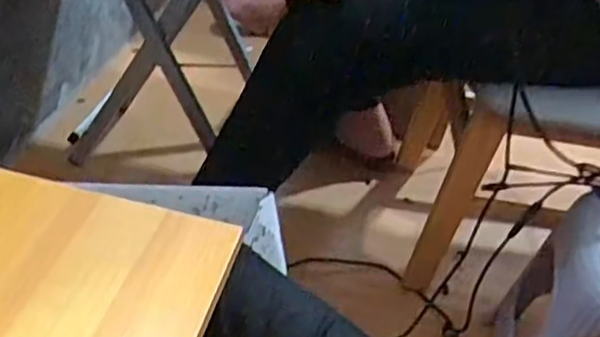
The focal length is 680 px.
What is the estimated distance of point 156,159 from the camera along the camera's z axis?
4.474 ft

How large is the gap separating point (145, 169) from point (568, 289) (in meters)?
0.832

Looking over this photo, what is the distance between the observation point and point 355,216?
4.302ft

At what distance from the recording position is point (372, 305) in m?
1.134

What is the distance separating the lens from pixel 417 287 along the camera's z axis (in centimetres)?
113.4

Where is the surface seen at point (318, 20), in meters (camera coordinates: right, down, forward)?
(0.024, -0.229, 1.093)

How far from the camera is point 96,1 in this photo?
1462 millimetres

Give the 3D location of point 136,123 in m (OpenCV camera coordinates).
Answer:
(-0.366, -0.099, 1.484)

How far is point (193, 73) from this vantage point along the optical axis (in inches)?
64.65

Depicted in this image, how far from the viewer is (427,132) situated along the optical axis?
1433 mm

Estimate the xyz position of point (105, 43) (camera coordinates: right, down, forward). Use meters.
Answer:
(-0.458, -0.292, 1.561)

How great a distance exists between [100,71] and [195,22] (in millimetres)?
250

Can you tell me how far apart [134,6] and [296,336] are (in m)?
0.748

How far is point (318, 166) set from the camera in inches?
51.39

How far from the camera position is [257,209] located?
83.7 centimetres
